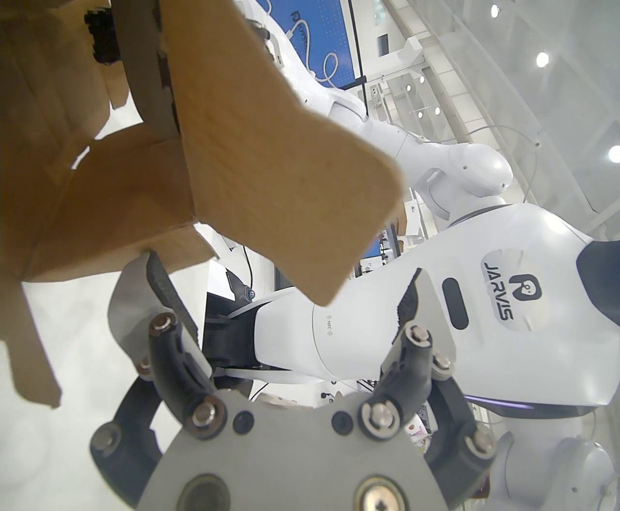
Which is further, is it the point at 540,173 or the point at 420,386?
the point at 540,173

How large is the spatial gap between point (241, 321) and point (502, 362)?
0.711 m

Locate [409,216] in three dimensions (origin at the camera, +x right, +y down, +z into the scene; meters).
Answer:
(0.924, -0.352, 1.884)

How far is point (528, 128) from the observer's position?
2.808 metres

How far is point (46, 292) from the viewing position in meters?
0.210

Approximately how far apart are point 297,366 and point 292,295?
6.22 inches

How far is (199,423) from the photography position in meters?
0.054

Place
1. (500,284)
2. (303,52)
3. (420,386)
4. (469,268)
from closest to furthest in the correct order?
(420,386)
(500,284)
(469,268)
(303,52)

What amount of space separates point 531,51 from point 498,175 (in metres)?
4.015

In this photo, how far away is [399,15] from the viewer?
3.884m

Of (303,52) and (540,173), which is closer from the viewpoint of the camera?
(303,52)

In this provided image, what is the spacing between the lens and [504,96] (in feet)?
9.928

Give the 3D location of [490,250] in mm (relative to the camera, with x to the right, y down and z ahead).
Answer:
(251, -12, 290)

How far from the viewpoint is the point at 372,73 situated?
4.288 meters

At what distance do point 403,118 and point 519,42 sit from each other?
2198 millimetres

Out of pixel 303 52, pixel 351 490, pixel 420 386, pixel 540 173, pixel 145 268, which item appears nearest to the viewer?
pixel 351 490

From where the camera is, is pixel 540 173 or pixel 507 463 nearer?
pixel 507 463

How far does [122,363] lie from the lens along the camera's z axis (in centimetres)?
26.8

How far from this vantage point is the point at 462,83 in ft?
12.069

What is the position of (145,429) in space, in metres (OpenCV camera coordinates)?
(-0.048, 0.053, 0.069)

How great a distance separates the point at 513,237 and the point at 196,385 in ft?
1.259

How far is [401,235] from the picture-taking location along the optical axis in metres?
1.945

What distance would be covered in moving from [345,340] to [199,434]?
41.8 cm
